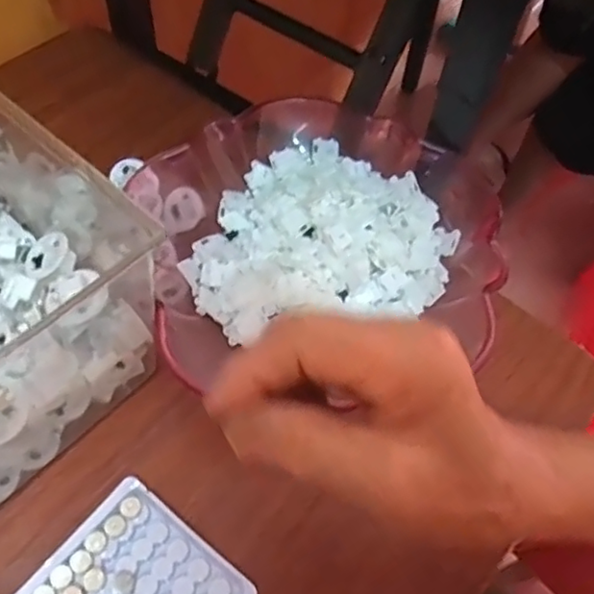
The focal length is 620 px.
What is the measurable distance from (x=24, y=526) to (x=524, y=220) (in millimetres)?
1231

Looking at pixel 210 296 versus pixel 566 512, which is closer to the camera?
pixel 566 512

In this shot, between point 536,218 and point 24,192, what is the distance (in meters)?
1.14

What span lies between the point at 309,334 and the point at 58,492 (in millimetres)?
252

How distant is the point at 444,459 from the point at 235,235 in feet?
0.95

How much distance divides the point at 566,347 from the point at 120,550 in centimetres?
32.1

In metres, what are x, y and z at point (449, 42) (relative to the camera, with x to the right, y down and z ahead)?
(0.099, -0.165, 0.402)

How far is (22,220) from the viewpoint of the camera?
43.6cm

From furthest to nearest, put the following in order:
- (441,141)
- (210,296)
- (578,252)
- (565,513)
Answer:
(578,252), (441,141), (210,296), (565,513)

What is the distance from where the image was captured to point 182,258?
448mm

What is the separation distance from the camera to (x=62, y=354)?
1.176 ft

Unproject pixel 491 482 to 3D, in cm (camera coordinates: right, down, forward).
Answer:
(6.3, 6.0, 20.0)

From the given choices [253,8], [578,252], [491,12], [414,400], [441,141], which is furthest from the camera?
[578,252]

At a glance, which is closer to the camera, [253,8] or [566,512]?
[566,512]

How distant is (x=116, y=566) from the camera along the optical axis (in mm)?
331

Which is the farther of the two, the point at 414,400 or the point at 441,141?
the point at 441,141

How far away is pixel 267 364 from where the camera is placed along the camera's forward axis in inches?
7.84

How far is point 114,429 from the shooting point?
15.36 inches

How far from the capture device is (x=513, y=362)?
418 mm

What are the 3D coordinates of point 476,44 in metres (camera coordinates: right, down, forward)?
(0.112, -0.158, 0.388)

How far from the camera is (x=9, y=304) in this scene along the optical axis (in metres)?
0.38

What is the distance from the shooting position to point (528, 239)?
4.513 feet
